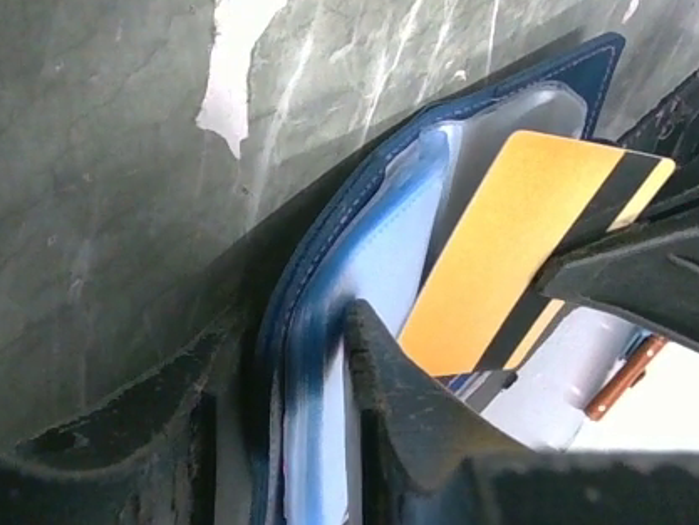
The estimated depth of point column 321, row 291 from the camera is 0.141 m.
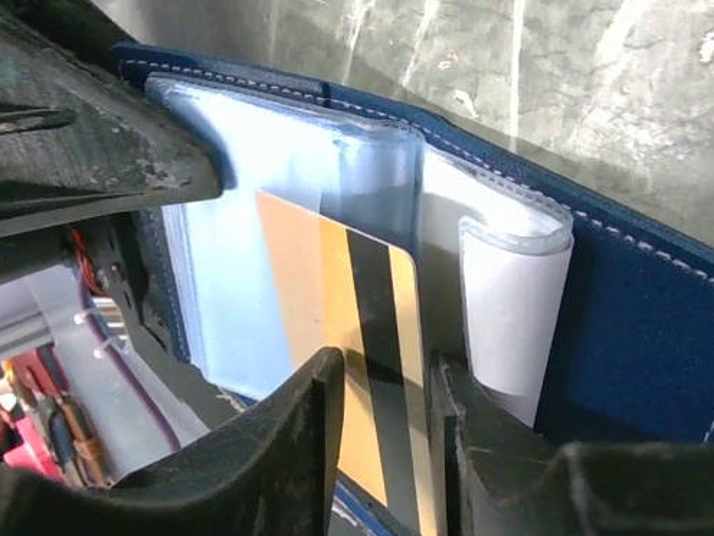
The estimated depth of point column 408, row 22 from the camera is 0.123 m.
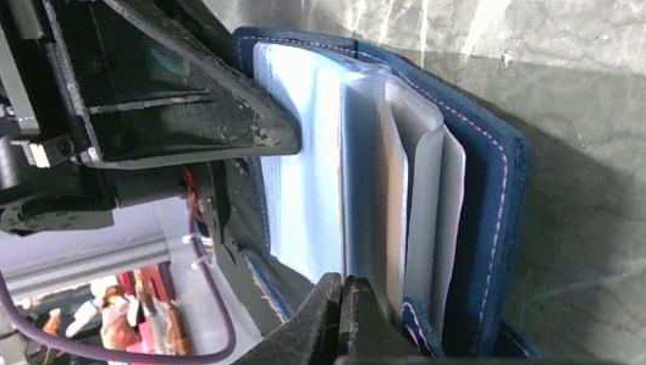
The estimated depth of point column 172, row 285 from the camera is 0.849 m.
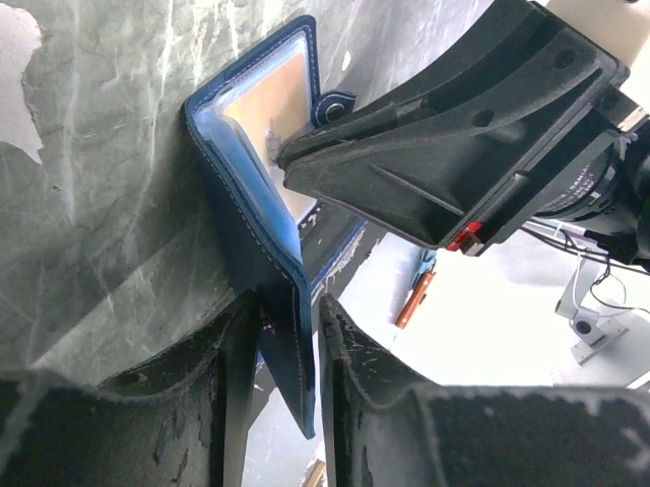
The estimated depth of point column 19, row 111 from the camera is 0.095 m.
